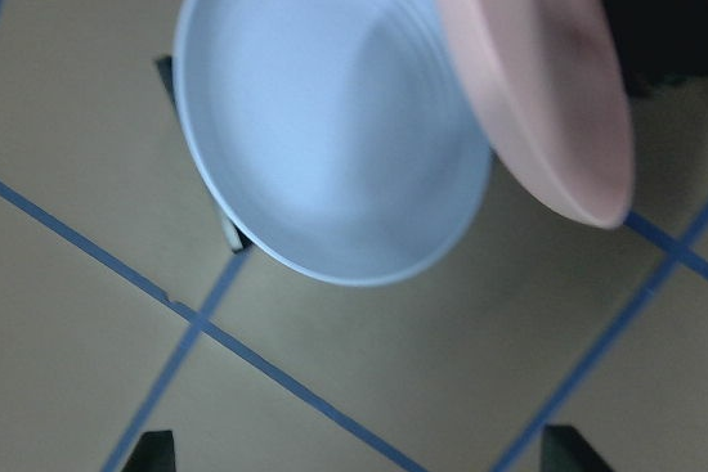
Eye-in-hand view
**What's the fingertip-to-target distance if the target is the plate @ (339, 147)? Roughly is fine. Reply in plain English.**
248 mm, roughly.

